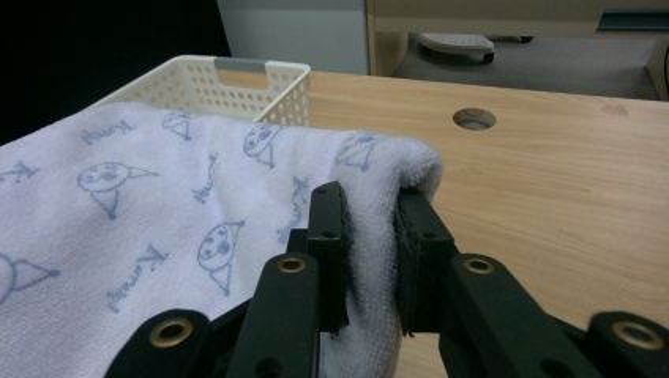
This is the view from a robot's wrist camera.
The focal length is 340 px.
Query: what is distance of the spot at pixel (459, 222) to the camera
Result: ~29.8 cm.
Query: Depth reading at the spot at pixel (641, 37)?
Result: ~109.1 cm.
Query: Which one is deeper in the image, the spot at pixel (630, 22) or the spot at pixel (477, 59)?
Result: The spot at pixel (477, 59).
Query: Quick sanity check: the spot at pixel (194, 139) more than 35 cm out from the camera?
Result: No.
